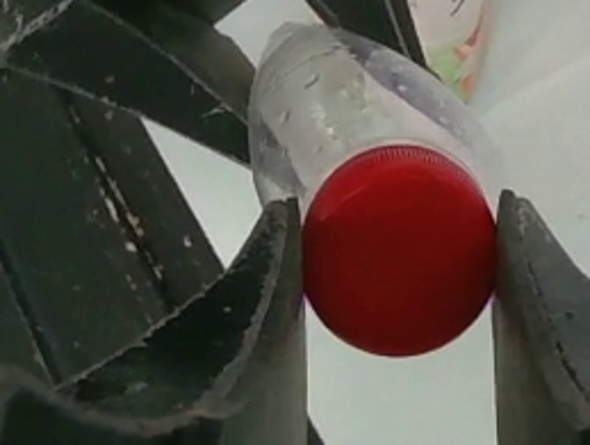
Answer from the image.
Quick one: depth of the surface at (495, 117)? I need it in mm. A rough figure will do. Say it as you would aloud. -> Four hundred sixty-three millimetres
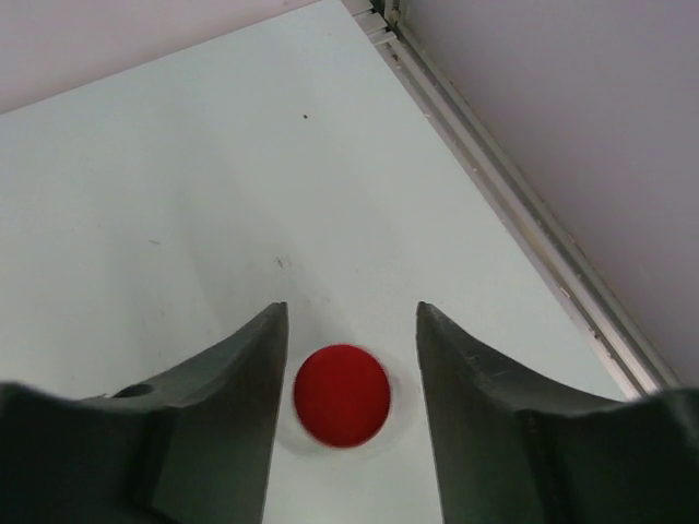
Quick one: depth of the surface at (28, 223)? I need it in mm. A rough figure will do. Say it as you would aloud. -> Three hundred thirty-one millimetres
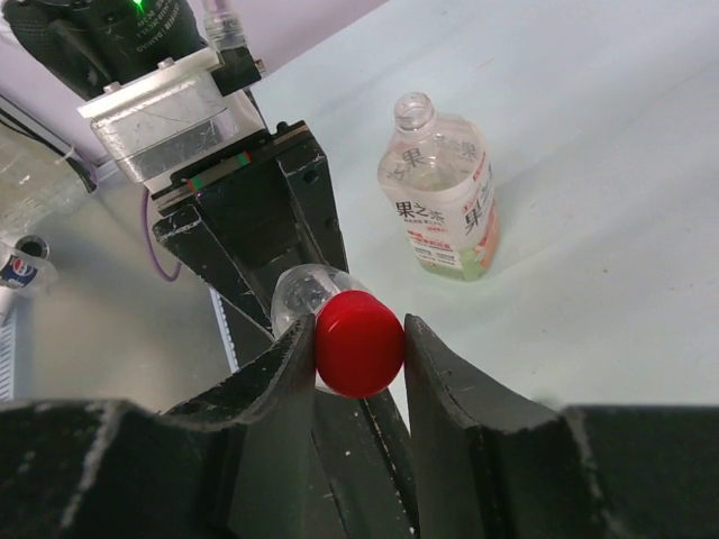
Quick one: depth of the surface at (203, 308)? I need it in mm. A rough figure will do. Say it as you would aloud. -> Five hundred eighty-five millimetres
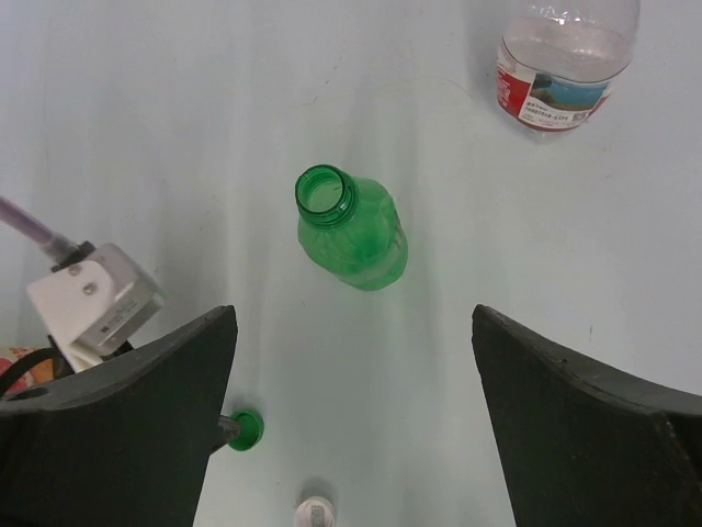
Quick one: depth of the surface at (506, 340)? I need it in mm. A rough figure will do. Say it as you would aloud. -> One hundred fifteen millimetres
